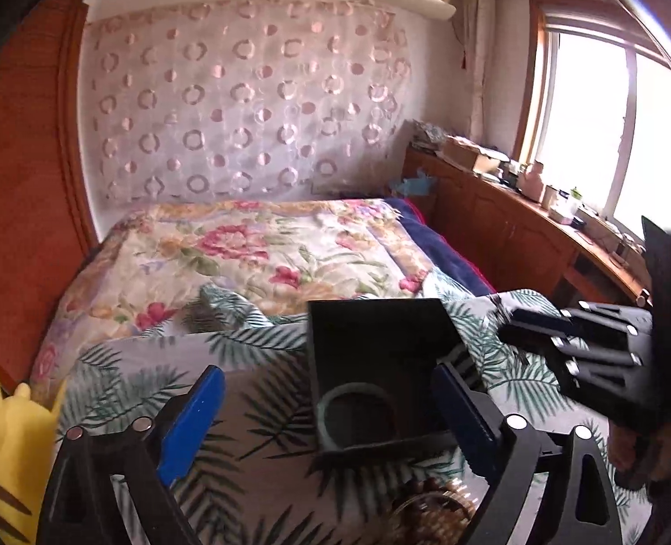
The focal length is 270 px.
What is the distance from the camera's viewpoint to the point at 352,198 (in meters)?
2.07

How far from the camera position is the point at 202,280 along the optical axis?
2.434 ft

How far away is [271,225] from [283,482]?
40.41 inches

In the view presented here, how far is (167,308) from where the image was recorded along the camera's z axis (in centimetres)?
62.0

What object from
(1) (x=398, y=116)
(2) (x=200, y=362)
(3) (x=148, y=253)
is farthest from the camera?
(1) (x=398, y=116)

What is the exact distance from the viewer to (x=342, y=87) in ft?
5.22

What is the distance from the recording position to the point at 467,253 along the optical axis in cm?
158.7

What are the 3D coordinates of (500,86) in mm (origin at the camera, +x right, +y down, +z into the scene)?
(1212, -1392, 1387)

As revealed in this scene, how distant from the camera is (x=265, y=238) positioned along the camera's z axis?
99.4 cm

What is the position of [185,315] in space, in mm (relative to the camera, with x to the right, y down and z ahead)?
(-374, 102, 607)

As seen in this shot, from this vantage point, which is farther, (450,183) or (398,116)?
(398,116)

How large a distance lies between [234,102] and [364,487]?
76.37 inches

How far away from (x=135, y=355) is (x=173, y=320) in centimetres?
42.1

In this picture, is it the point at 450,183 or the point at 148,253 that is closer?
the point at 148,253

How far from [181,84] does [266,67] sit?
566mm

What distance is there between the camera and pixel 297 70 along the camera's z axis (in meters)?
1.44

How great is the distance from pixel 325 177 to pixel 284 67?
2.928 ft

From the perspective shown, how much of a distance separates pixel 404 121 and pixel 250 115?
1148 millimetres

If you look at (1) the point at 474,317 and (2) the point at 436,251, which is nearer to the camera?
(1) the point at 474,317

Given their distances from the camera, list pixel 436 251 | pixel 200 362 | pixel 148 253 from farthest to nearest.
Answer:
pixel 436 251, pixel 148 253, pixel 200 362

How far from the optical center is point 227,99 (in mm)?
1418

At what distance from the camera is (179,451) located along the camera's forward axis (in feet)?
0.20

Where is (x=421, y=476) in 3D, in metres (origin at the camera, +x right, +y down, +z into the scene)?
(0.067, 0.155, 0.159)
